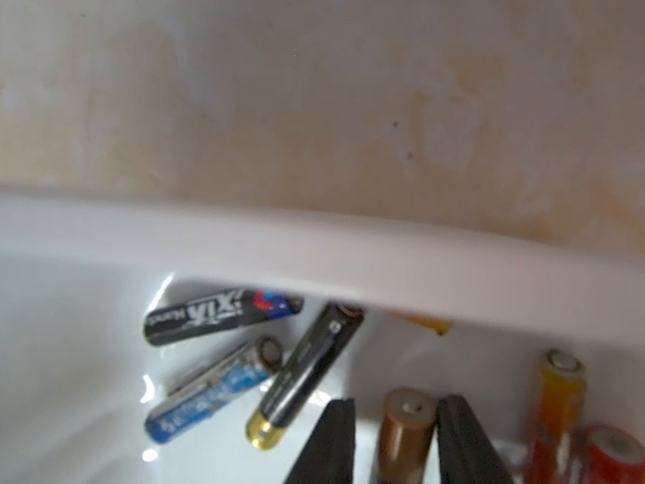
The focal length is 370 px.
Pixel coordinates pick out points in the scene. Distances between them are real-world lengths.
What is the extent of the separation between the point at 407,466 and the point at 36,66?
13.8 centimetres

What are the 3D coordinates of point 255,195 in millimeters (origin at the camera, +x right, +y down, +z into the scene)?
(-17, -12, 103)

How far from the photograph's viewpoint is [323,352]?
3.81 inches

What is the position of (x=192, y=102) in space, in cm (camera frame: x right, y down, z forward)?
(-3.3, -3.5, 10.3)

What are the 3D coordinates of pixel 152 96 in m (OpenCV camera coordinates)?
(-0.044, -0.037, 0.106)

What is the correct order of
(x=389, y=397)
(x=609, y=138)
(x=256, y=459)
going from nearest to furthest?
(x=609, y=138) → (x=389, y=397) → (x=256, y=459)

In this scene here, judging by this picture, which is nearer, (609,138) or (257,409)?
(609,138)

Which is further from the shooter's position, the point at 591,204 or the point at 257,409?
the point at 257,409

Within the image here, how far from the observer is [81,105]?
113 millimetres

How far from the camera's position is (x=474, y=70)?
7.9cm

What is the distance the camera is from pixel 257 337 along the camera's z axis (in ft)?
0.34

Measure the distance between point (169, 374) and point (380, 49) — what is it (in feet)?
0.34

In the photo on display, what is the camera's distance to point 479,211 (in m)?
0.09

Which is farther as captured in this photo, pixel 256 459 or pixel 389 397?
pixel 256 459

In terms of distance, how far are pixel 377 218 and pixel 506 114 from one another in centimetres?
3.9

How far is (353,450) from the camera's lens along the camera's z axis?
87 mm

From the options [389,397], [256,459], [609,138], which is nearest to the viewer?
[609,138]

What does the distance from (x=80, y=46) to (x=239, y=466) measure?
0.12 m

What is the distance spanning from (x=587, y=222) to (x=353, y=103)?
0.06 m

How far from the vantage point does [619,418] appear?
82 millimetres

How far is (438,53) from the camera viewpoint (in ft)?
0.27

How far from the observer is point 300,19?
9.0 centimetres
